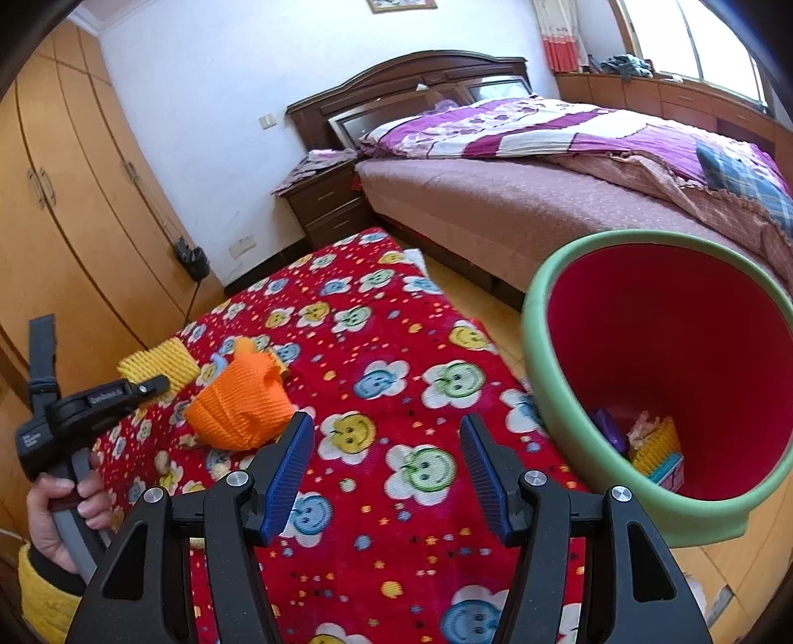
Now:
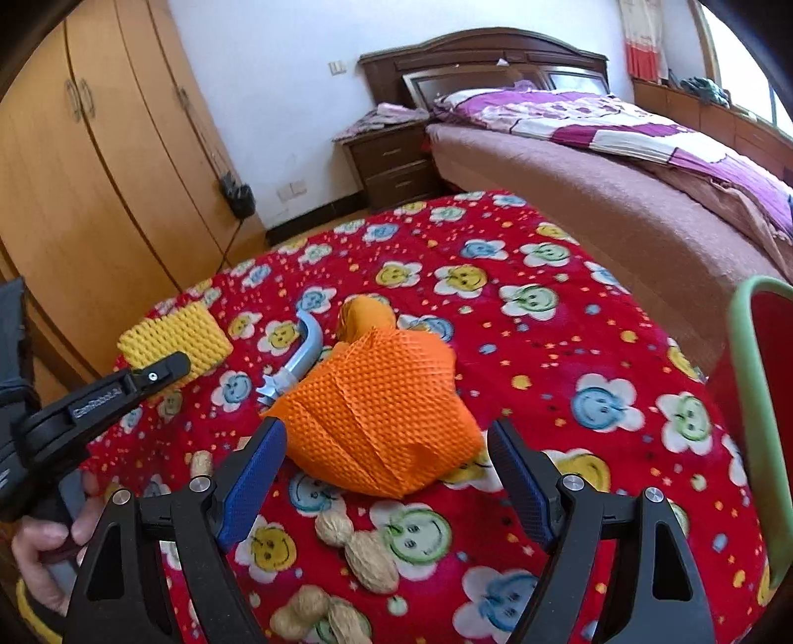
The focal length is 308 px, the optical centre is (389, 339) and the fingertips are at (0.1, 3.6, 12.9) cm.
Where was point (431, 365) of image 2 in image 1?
[252, 372]
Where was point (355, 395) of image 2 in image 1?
[220, 392]
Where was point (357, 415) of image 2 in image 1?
[221, 402]
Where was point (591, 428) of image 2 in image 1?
[363, 397]
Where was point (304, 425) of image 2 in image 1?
[201, 413]
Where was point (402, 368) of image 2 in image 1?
[239, 376]
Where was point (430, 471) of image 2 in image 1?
[259, 430]
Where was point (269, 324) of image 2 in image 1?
[203, 367]
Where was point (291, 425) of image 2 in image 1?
[196, 414]
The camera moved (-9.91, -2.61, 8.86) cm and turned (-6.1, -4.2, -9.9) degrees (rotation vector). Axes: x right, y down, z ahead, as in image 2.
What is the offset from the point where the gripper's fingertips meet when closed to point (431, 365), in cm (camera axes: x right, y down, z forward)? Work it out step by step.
Same point in image 1: (252, 372)
Lens distortion: too large to triangulate
Depth ≈ 12.0 cm
Right of the camera = (x - centre x) · depth / focal length = (431 - 389) · 12.0 / 308 = 1.6 cm
Down from the camera = (y - centre y) · depth / focal length = (365 - 339) · 12.0 / 308 = 1.0 cm
Offset = (right, down, depth) - fingertips = (1.6, 1.0, 12.0) - (0.1, 3.6, 12.9) = (1.5, -2.6, -0.9) cm
If I closed now, would that point be between the fingertips? no
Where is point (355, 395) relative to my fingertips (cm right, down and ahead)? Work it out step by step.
Same point in image 1: (220, 392)
Lens distortion: too large to triangulate
Depth ≈ 12.1 cm
Right of the camera = (x - centre x) · depth / focal length = (355 - 389) · 12.1 / 308 = -1.3 cm
Down from the camera = (y - centre y) · depth / focal length = (395 - 339) · 12.1 / 308 = 2.2 cm
Offset = (right, down, depth) - fingertips = (-1.3, 2.2, 12.1) - (0.1, 3.6, 12.9) = (-1.4, -1.4, -0.8) cm
If I closed now, would that point be between the fingertips? maybe
